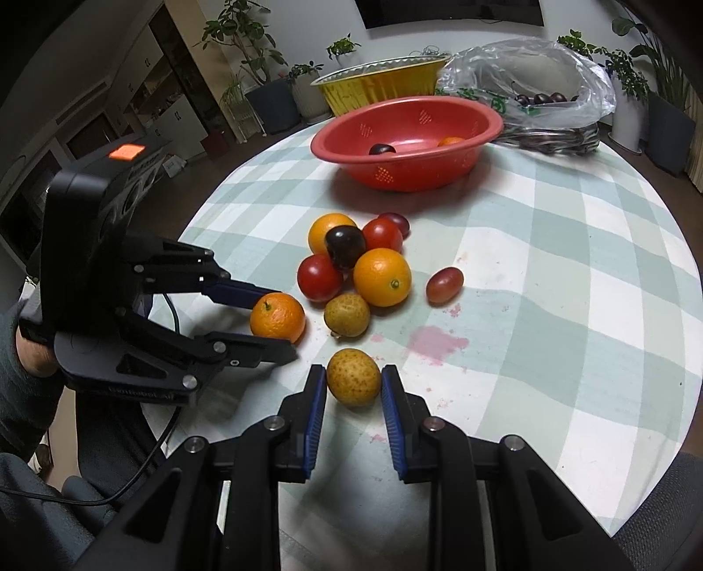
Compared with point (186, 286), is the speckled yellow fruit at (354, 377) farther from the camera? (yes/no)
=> no
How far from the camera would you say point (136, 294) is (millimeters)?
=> around 120 mm
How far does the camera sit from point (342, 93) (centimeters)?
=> around 31.2 cm
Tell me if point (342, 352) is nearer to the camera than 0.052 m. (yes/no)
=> no
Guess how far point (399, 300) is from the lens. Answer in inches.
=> around 6.1 in
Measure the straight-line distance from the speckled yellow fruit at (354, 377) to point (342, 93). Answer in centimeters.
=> around 40.0 cm
